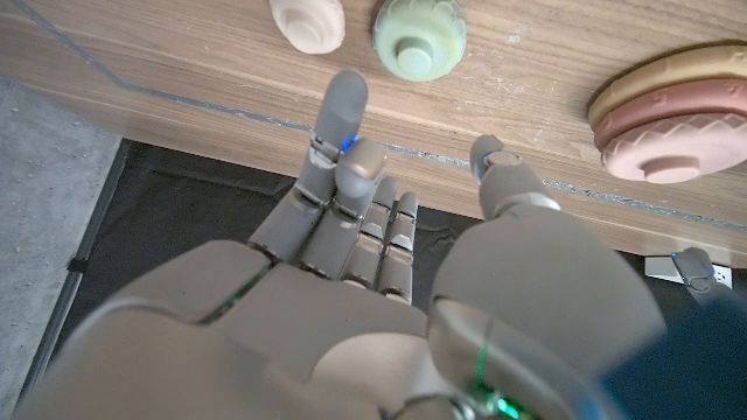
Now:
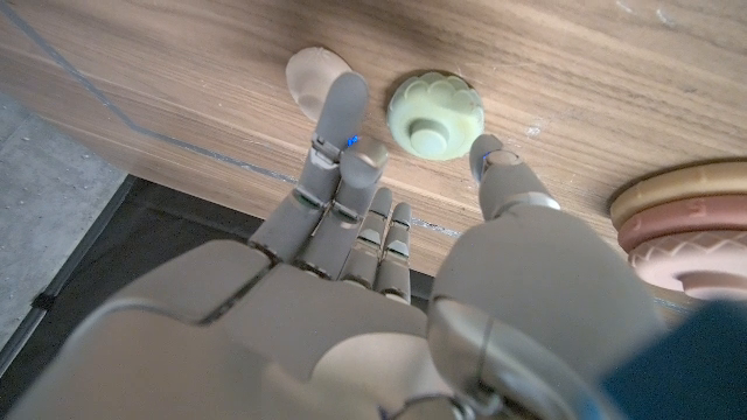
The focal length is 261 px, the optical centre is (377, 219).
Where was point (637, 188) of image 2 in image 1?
[611, 87]
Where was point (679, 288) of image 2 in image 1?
[642, 177]
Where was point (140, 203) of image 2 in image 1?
[141, 166]
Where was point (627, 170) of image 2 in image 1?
[603, 71]
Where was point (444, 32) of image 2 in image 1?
out of view
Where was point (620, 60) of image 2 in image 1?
out of view
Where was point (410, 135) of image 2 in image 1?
[396, 57]
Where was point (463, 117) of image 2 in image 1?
[446, 31]
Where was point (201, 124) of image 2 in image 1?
[189, 72]
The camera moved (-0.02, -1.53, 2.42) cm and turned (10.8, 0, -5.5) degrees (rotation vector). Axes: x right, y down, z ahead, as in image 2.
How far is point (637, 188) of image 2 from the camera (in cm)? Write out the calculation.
In image 1: (611, 87)
Lens distortion: small, but non-square pixels can throw off triangulation
Depth ≈ 17.6 cm
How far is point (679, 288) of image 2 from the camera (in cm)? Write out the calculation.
In image 1: (642, 177)
Lens distortion: small
Without the rotation = (642, 177) rotated by (-10.8, 0, 5.5) degrees = (642, 252)
Disparity in x = 642 − 679 = -37 px
Pixels from centre = 642 − 377 = 265 px
Depth = (focal length × move right − pixels from centre × move ahead) / disparity = (261 × (-0.02) − 265 × 2.42) / (-37) = (-5.22 − 641.3) / (-37) = -646.52 / (-37) = 17.5 cm
